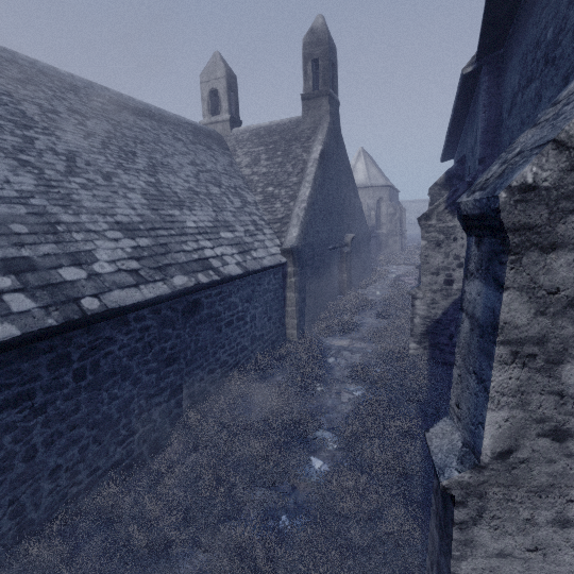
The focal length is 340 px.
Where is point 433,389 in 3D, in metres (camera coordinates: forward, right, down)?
(7.37, 3.13, 2.20)

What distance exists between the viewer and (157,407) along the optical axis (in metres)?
6.07

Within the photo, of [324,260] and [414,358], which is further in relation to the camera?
[324,260]

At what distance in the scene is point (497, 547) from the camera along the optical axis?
7.81 feet

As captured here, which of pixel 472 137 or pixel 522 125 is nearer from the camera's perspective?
pixel 522 125

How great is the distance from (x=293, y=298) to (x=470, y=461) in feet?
28.2

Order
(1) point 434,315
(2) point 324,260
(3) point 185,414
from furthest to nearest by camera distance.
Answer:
(2) point 324,260, (1) point 434,315, (3) point 185,414

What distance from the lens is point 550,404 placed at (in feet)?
7.10

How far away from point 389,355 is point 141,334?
21.0 feet

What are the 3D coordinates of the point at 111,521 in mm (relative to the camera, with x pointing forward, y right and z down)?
(4546, -2330, 3096)

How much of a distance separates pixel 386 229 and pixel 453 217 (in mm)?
31128

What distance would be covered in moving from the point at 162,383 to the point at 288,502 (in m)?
2.91

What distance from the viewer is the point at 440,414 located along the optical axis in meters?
6.53

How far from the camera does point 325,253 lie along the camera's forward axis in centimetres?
1438

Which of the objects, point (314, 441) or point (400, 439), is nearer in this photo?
point (400, 439)

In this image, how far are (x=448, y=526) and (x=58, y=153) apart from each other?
342 inches

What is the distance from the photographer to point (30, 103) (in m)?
7.93

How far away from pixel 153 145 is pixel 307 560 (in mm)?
11168

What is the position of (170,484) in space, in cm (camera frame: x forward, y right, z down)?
(499, -169, 286)

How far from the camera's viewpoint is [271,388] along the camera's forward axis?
7.60 meters

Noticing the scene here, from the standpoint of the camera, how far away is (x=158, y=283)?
5.98m

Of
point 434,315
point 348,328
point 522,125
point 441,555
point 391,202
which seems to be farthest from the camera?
point 391,202

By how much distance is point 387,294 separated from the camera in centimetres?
1656
